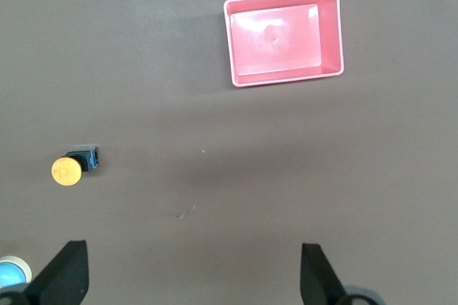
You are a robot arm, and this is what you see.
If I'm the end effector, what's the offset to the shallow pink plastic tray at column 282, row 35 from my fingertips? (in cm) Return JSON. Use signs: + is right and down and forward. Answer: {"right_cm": 10.2, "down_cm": -14.0, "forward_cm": 37.7}
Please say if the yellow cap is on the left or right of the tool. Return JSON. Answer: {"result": "left"}
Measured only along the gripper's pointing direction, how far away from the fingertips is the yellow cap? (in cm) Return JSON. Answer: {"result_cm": 30.5}
